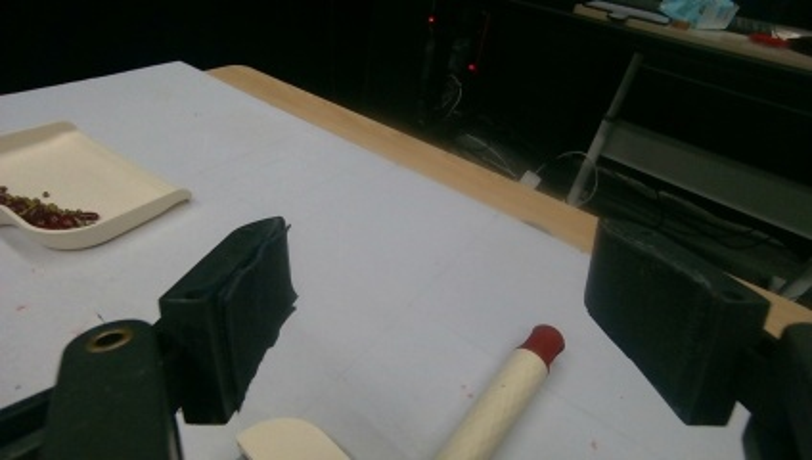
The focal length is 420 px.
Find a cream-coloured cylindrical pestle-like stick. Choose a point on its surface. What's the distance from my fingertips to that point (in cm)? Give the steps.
Where the fingertips would meet: at (437, 261), depth ≈ 11.2 cm
Cream-coloured cylindrical pestle-like stick: at (500, 405), depth ≈ 21.7 cm
Ahead = object depth - fingertip depth = 21.7 - 11.2 = 10.5 cm
Right of the fingertips ≈ 4.2 cm
Down from the fingertips ≈ 8.3 cm
Total distance = √(ahead² + right² + down²) = √(10.5² + 4.2² + 8.3²) = 14.0 cm
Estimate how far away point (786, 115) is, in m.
1.189
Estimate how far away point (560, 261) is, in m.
0.347
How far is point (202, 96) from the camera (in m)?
0.512
